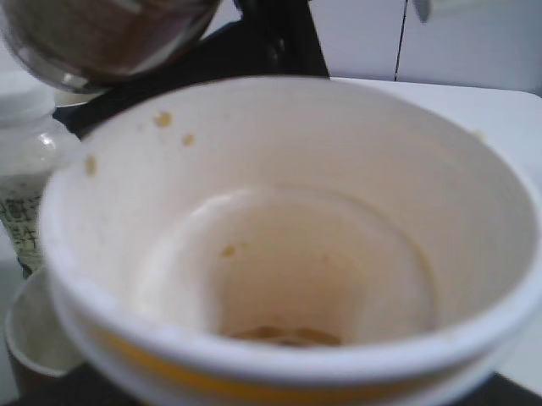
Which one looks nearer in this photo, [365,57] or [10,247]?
[10,247]

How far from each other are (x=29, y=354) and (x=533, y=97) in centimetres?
64.7

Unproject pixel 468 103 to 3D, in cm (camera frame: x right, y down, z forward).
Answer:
(26.5, -11.5, 56.4)

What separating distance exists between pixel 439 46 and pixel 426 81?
0.052 meters

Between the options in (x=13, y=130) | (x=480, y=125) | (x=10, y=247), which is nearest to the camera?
(x=13, y=130)

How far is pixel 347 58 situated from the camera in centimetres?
62.3

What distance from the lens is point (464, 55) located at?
0.588 meters

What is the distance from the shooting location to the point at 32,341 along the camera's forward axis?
17.8 cm

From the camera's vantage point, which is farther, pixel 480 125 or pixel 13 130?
pixel 480 125

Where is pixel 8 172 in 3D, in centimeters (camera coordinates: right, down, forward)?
(-14.3, -0.9, 22.8)

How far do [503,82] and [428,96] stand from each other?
0.113 metres

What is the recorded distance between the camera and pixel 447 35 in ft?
1.896

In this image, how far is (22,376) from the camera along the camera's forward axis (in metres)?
0.150

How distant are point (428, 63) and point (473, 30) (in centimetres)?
6.8

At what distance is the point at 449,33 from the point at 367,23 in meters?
0.112

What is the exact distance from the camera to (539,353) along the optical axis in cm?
24.8

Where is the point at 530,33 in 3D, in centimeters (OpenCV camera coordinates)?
(34.3, -20.6, 55.4)

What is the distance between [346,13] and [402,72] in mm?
118

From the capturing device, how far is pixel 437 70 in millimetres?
607

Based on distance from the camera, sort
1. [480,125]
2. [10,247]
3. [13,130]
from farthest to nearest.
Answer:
[480,125]
[10,247]
[13,130]

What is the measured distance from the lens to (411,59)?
0.605 m

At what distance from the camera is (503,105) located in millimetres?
560

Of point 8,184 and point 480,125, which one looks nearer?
point 8,184
